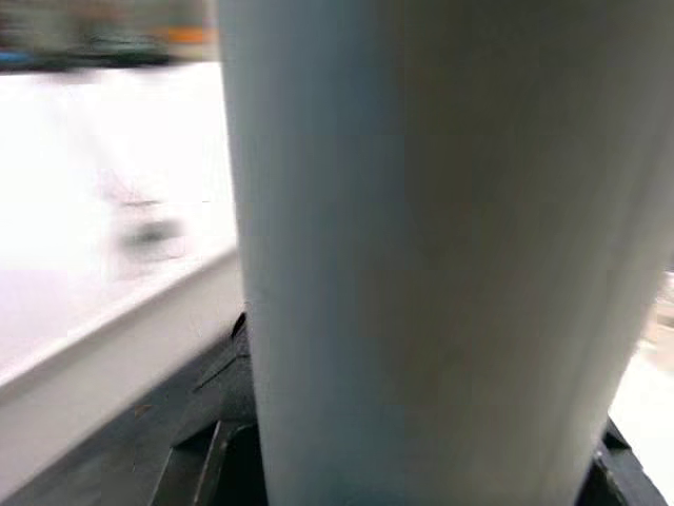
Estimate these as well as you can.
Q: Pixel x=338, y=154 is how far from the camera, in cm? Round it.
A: 4 cm.
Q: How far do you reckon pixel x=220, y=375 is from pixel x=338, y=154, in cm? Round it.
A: ~5 cm
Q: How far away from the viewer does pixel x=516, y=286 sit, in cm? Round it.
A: It's 4 cm away.
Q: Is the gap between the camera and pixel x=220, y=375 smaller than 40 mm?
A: No
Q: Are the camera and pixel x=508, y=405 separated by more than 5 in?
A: No
